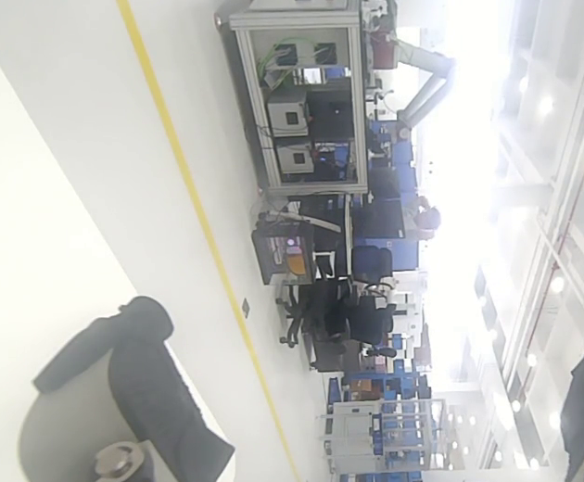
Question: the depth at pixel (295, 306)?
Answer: Close to 3.894m.

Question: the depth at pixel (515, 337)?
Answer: Close to 5.963m.

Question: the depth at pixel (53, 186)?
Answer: Close to 0.533m.

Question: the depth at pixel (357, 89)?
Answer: Close to 2.967m.

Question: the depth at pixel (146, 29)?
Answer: Close to 2.035m.

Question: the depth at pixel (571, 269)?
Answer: Close to 5.034m.

